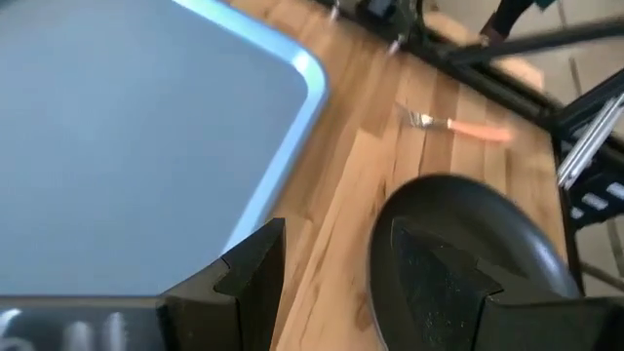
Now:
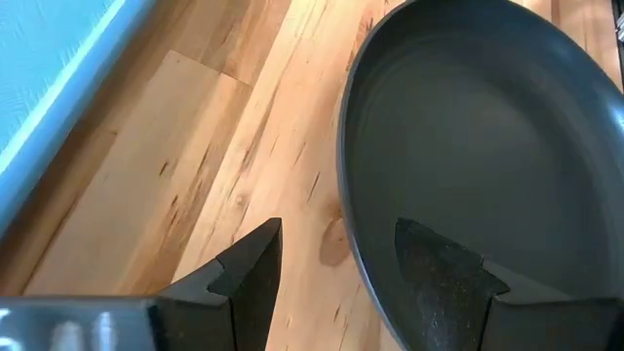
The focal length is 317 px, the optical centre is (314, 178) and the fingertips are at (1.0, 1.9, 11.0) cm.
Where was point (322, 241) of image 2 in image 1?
[356, 315]
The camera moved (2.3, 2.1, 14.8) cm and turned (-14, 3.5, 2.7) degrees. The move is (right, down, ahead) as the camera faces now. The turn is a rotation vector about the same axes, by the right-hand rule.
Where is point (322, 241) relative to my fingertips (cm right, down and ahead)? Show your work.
Match in image 1: (356, 315)
Lens distortion: small, but the shift is too small to rely on once the turn is undone
Depth ~ 15.6 cm
Right of the camera = (x - centre x) * depth / focal length = (322 - 314) * 15.6 / 317 = 0.4 cm
Down from the camera = (y - centre y) * depth / focal length = (241 - 178) * 15.6 / 317 = 3.1 cm
From the fingertips = (right, down, depth) - fingertips = (0.4, 3.1, 15.6) - (1.0, 1.9, 11.0) = (-0.6, 1.2, 4.6) cm
Is that point where the fingertips would close? no
